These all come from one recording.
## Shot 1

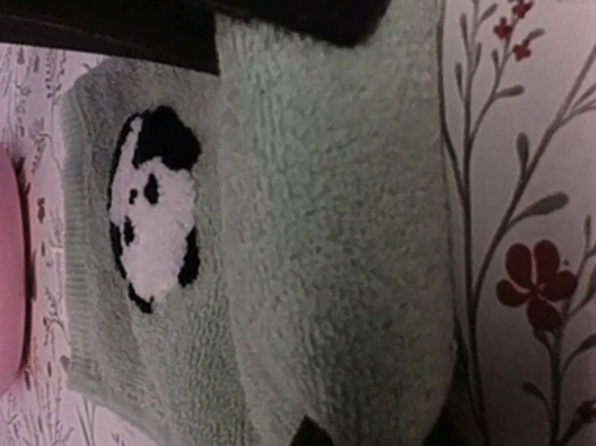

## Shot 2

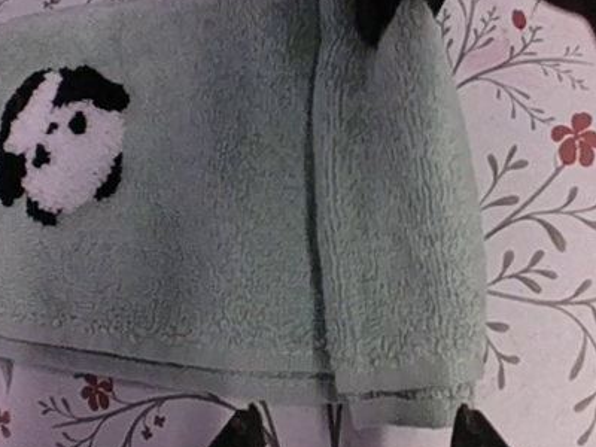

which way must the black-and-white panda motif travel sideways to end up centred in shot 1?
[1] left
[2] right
2

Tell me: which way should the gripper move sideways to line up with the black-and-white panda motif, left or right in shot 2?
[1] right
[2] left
2

